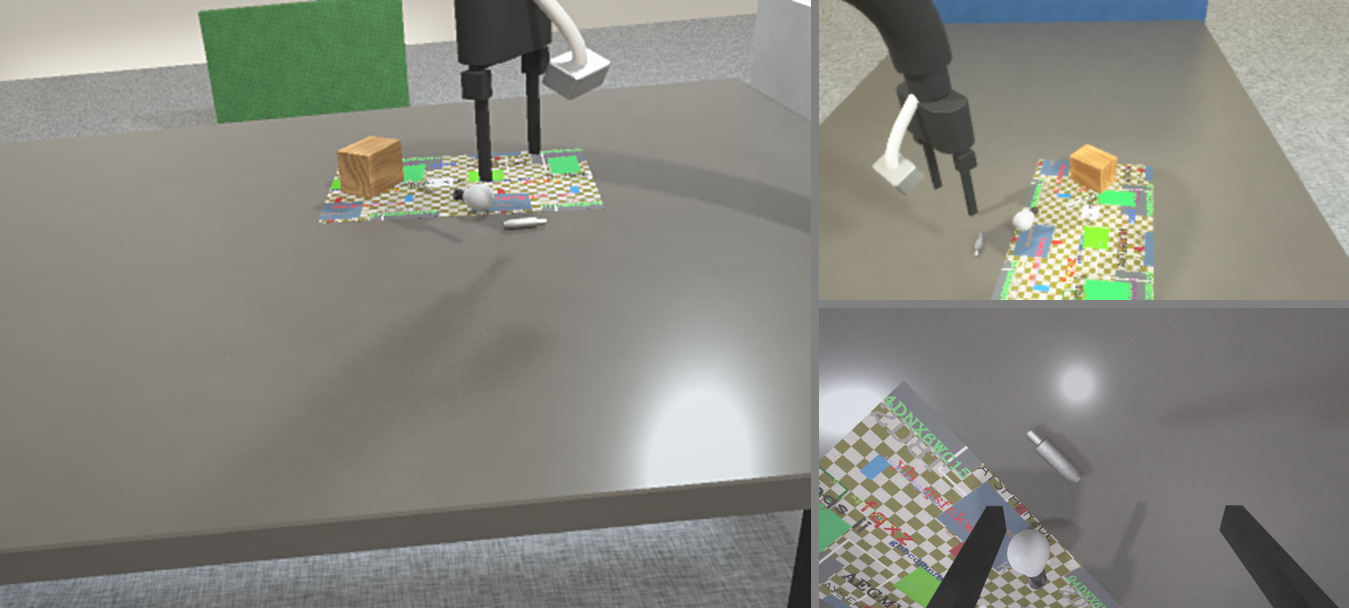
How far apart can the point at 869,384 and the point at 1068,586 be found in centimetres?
20.5

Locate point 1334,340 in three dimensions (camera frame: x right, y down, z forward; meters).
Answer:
(0.140, -0.066, 0.145)

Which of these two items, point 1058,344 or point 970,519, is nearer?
point 1058,344

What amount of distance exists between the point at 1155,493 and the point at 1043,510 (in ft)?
0.27

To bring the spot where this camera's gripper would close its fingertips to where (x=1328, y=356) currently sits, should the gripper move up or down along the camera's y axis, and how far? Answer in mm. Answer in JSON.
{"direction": "up", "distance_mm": 81}

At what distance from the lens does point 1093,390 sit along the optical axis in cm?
15.8

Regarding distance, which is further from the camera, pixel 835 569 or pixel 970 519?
pixel 835 569

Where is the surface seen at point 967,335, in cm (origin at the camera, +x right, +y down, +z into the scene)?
(-6.6, -6.9, 14.7)

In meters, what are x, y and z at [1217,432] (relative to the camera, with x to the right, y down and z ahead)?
(0.086, -0.017, 0.167)

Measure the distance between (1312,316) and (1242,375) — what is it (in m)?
0.04

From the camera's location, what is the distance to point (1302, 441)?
0.554 feet

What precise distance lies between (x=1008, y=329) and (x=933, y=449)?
0.306 ft

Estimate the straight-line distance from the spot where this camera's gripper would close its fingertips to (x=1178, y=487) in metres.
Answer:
0.10

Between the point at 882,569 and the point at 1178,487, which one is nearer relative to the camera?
the point at 1178,487

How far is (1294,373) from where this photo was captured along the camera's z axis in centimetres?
15.2

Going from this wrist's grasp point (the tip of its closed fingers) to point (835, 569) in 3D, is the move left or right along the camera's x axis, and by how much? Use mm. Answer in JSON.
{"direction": "left", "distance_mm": 221}

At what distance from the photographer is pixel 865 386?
159 millimetres

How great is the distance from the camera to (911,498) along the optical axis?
0.19 m

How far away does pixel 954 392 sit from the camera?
159mm

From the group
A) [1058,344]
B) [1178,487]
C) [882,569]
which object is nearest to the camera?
[1058,344]

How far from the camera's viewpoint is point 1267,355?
149mm

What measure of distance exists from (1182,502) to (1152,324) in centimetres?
12.0

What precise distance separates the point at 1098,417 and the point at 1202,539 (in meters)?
0.13

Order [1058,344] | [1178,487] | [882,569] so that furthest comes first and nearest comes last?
[882,569] > [1178,487] > [1058,344]

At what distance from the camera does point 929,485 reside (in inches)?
7.32

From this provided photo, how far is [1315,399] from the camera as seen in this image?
6.23 inches

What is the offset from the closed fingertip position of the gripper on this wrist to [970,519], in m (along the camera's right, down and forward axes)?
(-0.098, 0.025, 0.097)
